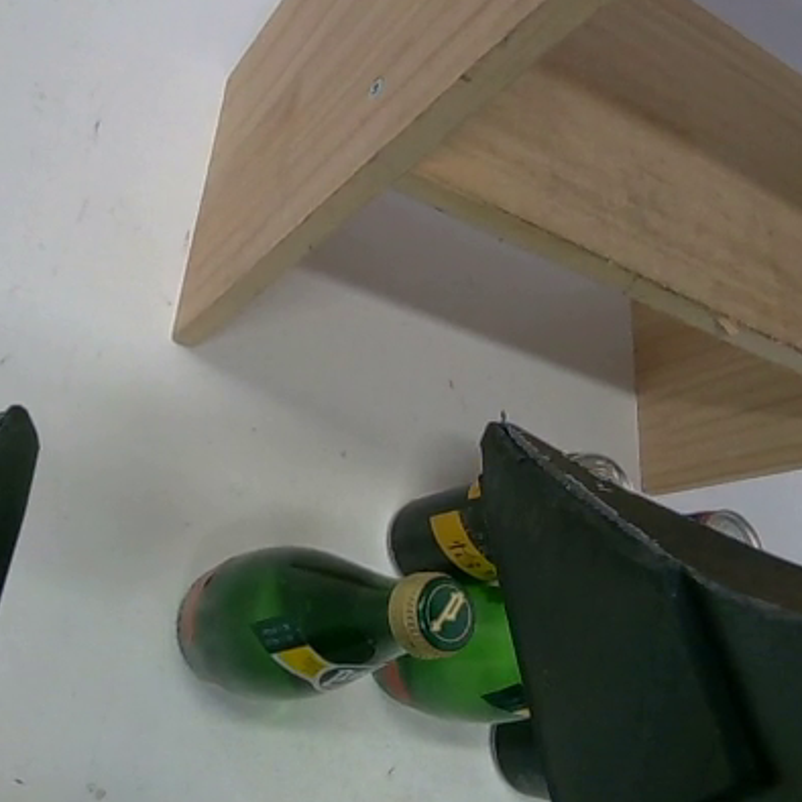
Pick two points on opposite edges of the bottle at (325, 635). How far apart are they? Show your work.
True span ≈ 5.4 cm
Edges: (325, 554), (325, 689)
Span in pixels = 689 − 554 = 135 px
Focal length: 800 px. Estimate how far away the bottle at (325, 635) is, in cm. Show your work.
Distance from the camera = focal length × true span / span in pixels = 800 × 5.4 / 135 = 32.0 cm
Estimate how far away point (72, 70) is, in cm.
48.7
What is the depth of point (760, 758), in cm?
6.2
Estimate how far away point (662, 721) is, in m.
0.077
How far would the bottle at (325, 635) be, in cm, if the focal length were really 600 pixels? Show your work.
Distance from the camera = focal length × true span / span in pixels = 600 × 5.4 / 135 = 24.0 cm
